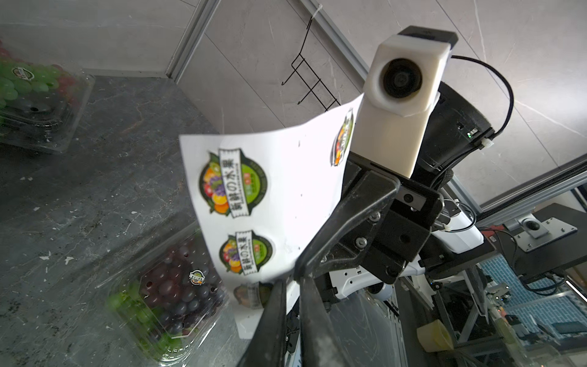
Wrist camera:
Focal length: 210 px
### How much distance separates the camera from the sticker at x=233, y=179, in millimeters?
57 mm.

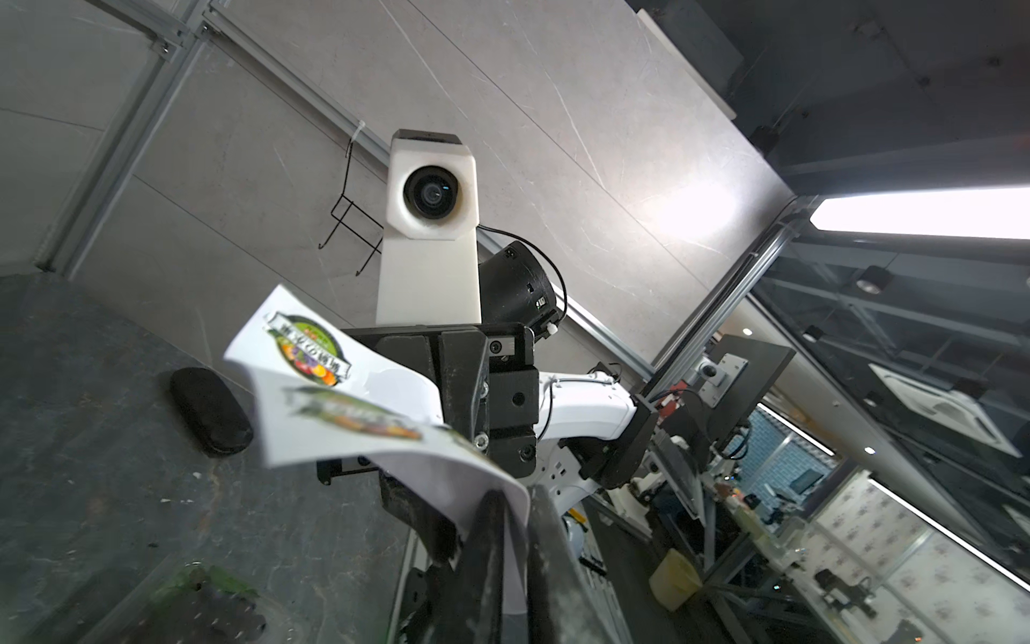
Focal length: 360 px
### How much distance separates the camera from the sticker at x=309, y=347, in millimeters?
82 mm.

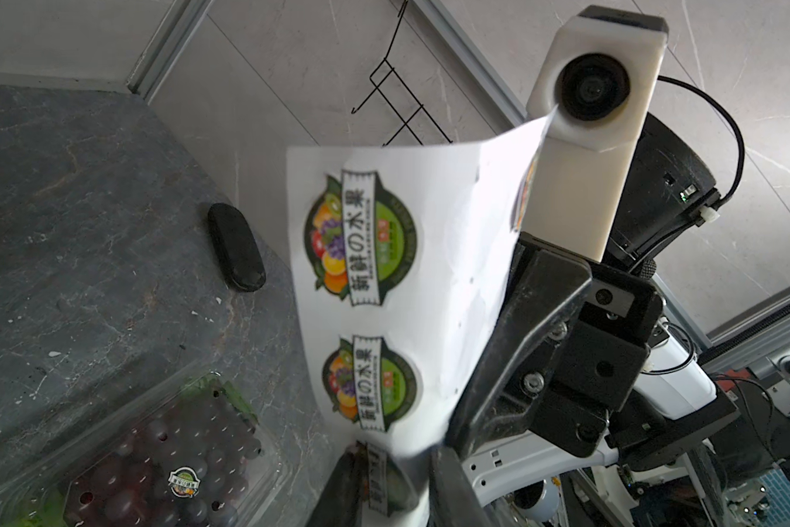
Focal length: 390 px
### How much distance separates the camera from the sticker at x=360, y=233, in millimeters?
68 mm.

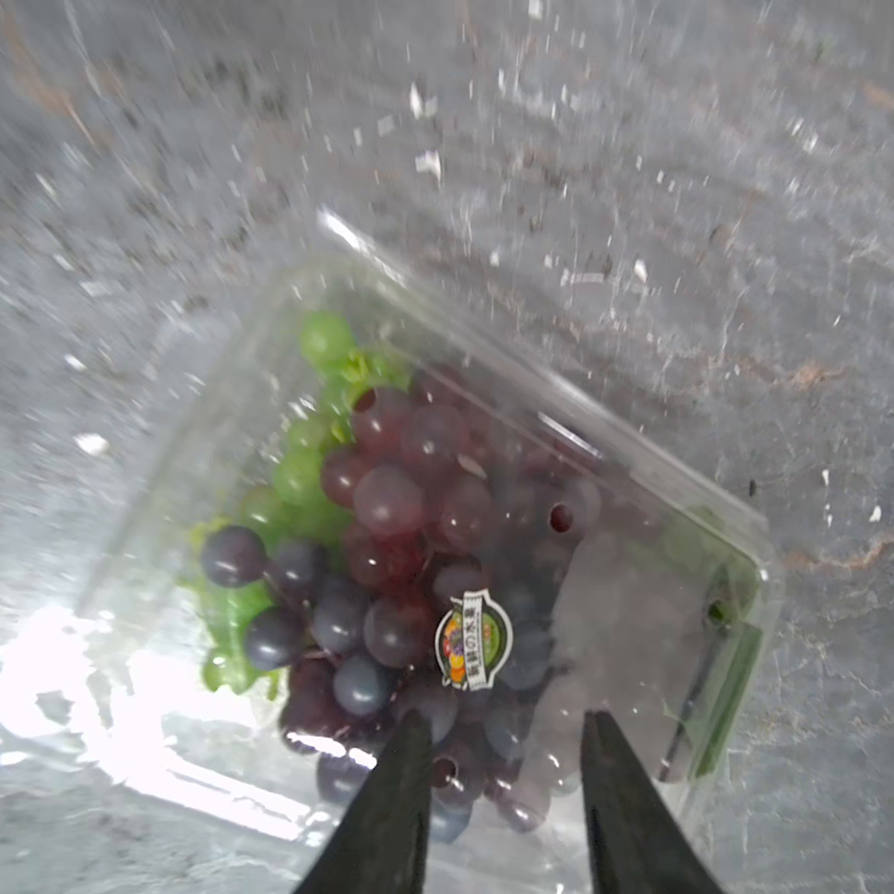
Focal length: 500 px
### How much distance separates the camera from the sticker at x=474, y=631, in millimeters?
141 mm.

